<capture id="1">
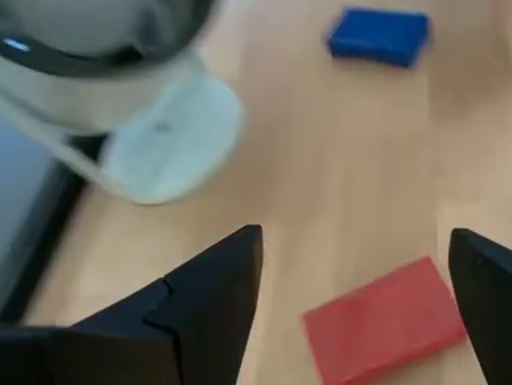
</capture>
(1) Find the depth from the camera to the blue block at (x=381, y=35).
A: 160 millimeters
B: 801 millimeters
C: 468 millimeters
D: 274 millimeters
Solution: D: 274 millimeters
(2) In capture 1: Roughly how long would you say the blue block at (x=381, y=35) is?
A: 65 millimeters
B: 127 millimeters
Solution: A: 65 millimeters
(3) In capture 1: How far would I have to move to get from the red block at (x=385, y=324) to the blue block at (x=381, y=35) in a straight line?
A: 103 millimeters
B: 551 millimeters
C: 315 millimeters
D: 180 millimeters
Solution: D: 180 millimeters
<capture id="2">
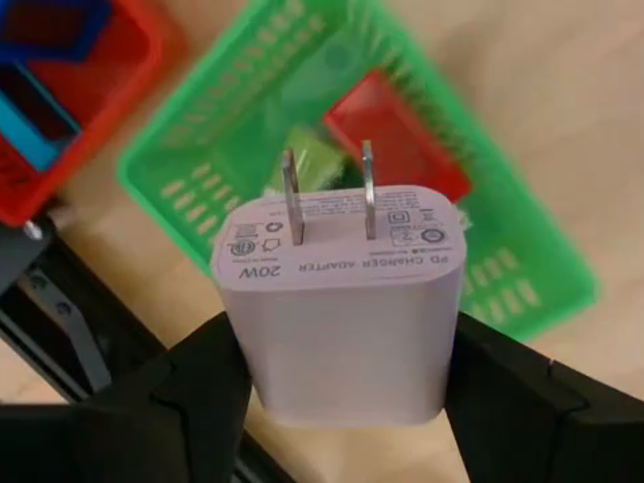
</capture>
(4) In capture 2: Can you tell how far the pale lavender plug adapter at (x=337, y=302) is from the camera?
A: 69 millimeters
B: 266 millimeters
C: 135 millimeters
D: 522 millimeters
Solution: A: 69 millimeters
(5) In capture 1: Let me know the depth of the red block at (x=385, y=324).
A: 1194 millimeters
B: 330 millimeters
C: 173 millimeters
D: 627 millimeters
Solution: C: 173 millimeters
